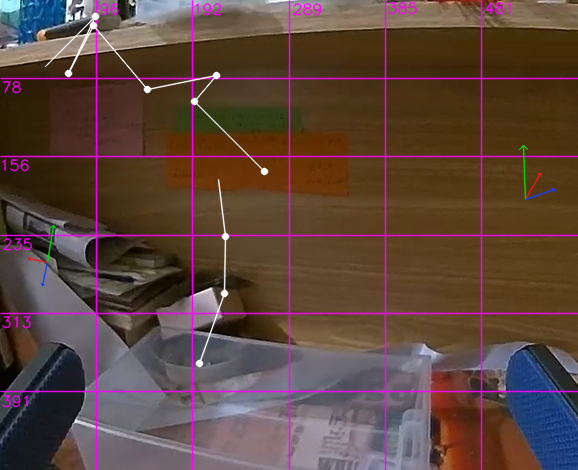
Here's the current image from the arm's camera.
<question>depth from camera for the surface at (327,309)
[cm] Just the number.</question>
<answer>53.6</answer>
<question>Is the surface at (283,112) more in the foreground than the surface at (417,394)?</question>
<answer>no</answer>
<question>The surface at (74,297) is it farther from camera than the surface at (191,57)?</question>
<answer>yes</answer>
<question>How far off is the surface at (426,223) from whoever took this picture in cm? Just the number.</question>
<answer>48.5</answer>
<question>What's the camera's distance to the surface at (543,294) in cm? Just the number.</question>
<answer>46.3</answer>
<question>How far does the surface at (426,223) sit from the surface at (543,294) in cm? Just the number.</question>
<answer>14.5</answer>
